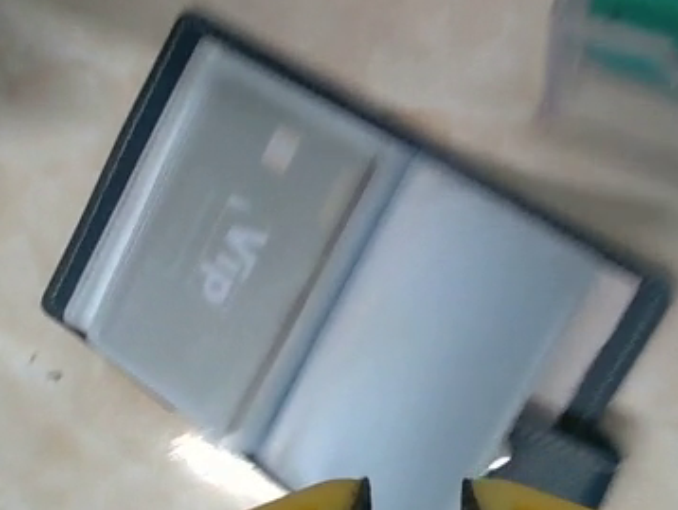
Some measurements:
* **depth of pixel (36, 59):** 9.8in.
* **true distance the sleeve near (432, 359) to pixel (99, 406):** 4.4in.
* **lens-to-sleeve near (432, 359) distance:** 7.4in.
